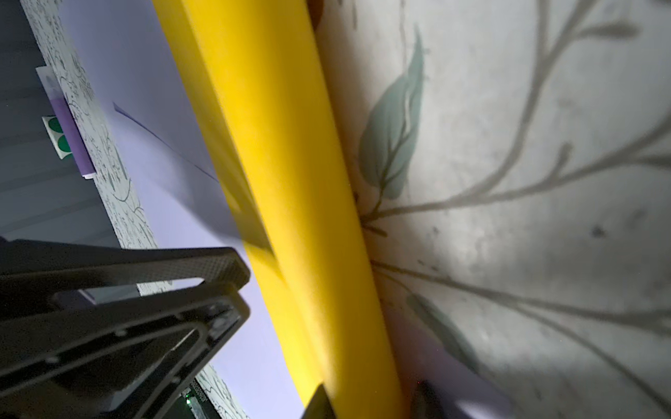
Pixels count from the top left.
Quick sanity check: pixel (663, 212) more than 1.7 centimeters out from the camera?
Yes.
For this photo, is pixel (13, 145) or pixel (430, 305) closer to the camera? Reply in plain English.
Pretty sure it's pixel (430, 305).
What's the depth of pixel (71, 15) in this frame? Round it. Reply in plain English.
About 27 centimeters from the camera.
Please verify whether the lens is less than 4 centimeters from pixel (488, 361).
No.
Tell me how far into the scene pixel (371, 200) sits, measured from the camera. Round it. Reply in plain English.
The depth is 8 centimeters.
